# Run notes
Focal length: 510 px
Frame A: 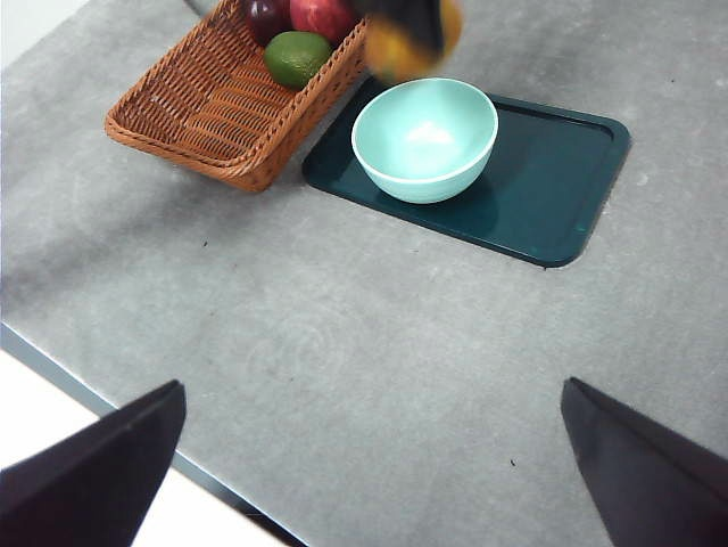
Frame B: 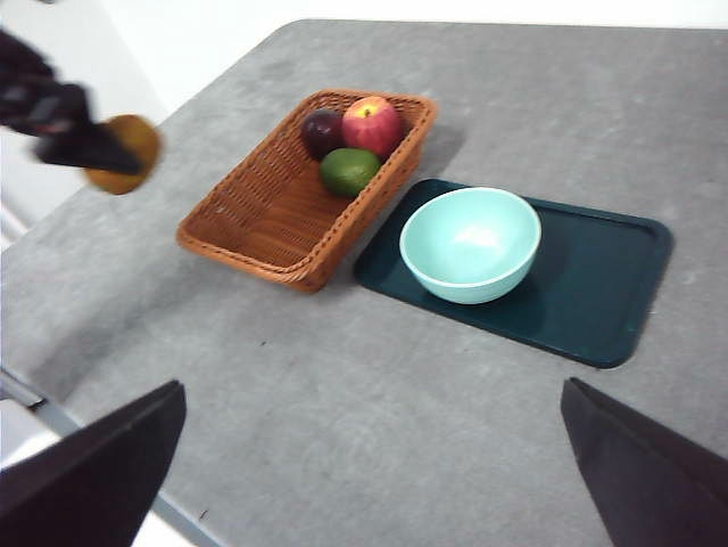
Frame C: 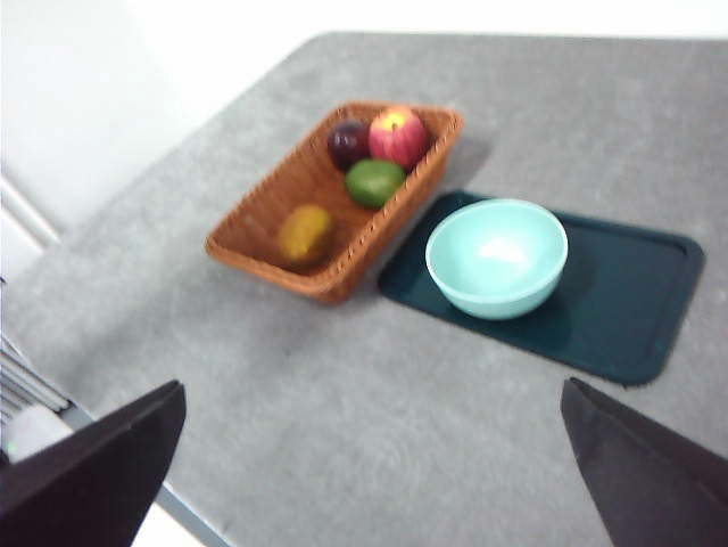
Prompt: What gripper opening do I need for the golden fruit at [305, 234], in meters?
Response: 0.065 meters

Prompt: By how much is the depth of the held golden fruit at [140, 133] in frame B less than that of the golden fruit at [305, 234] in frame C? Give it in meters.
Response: 0.111 meters

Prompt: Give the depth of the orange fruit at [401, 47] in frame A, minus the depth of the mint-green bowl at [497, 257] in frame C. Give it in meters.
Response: -0.183 meters

